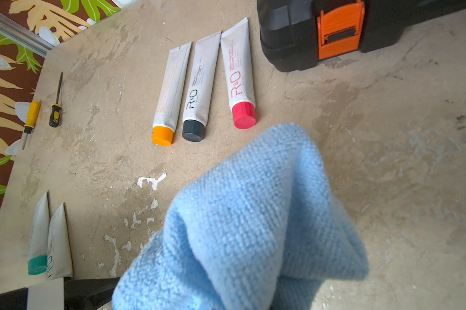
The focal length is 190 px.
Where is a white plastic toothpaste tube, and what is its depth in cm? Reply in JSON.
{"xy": [234, 37], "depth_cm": 27.0}
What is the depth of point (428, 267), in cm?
14.9
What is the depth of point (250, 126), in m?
0.233
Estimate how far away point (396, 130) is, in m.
0.177
